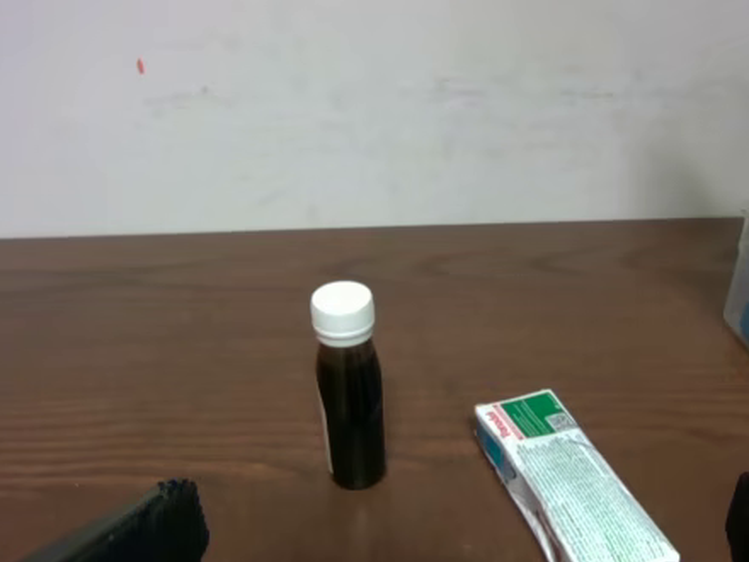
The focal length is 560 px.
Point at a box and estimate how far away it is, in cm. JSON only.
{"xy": [613, 559], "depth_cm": 24.1}
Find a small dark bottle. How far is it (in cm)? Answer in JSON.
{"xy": [341, 305], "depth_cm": 25.7}
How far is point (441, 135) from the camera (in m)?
0.567
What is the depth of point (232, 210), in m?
0.586
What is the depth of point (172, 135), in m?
0.541
